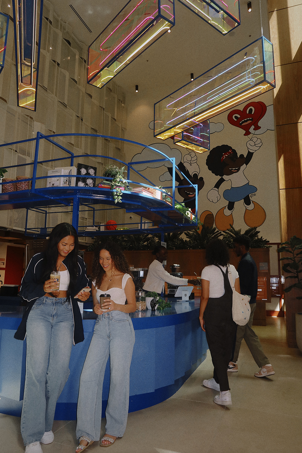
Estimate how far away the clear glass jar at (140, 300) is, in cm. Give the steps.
Endpoints: (140, 291), (141, 310)
Physical size ≈ 23.7 cm
Size in the image = √((141 - 140)² + (310 - 291)²) = 19 px
Focal length ≈ 320 px
Depth = focal length × physical size / size in the image = 320 × 23.7 / 19 = 399.2 cm
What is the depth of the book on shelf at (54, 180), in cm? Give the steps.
Endpoints: (54, 169), (54, 186)
Physical size ≈ 22.8 cm
Size in the image = 186 - 169 = 17 px
Depth = focal length × physical size / size in the image = 320 × 22.8 / 17 = 429.2 cm
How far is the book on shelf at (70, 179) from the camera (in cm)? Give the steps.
Endpoints: (55, 168), (76, 168)
Physical size ≈ 28.1 cm
Size in the image = 76 - 55 = 21 px
Depth = focal length × physical size / size in the image = 320 × 28.1 / 21 = 428.2 cm
